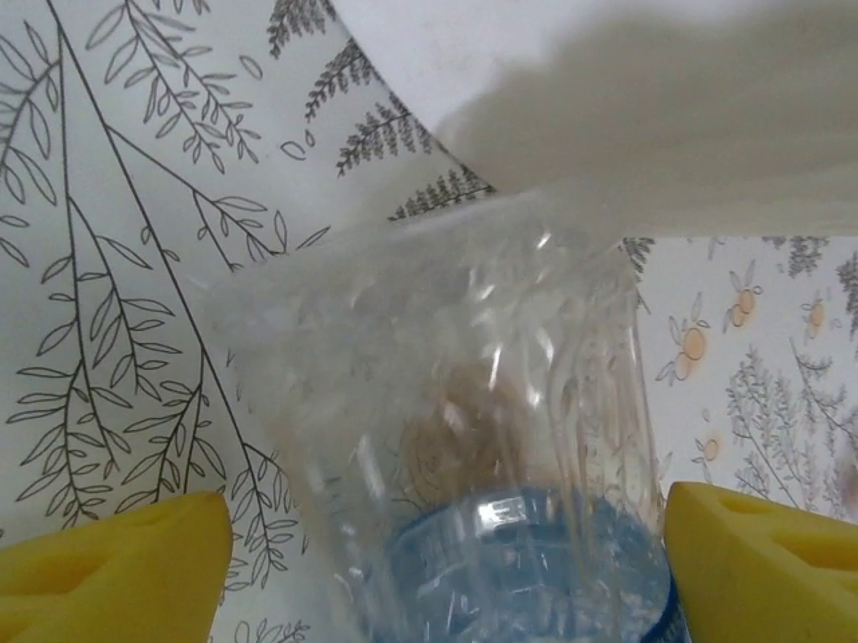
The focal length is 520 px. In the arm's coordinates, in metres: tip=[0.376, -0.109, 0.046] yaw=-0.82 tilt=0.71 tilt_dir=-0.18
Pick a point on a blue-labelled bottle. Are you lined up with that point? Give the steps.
Blue-labelled bottle: at (483, 456)
Going straight down, the gripper lands at: (382, 477)
Error right in the image ≈ 0.024 m
Error up in the image ≈ 0.001 m
Image right, in the arm's axes = (cos(yaw), sin(yaw)) = (cos(-0.82), sin(-0.82)) = (0.682, -0.731)
Image up, in the arm's axes = (-sin(yaw), cos(yaw)) = (0.731, 0.682)
Move = error right × image right + error up × image up = 0.024 × (0.682, -0.731) + 0.001 × (0.731, 0.682) = (0.017, -0.017) m
Goal = tip + move = (0.376, -0.109) + (0.017, -0.017) = (0.393, -0.126) m
Length of the move = √(0.017² + (-0.017)²) = 0.024 m
Lined up (within 0.02 m)? 0.024 ≥ 0.02, so no
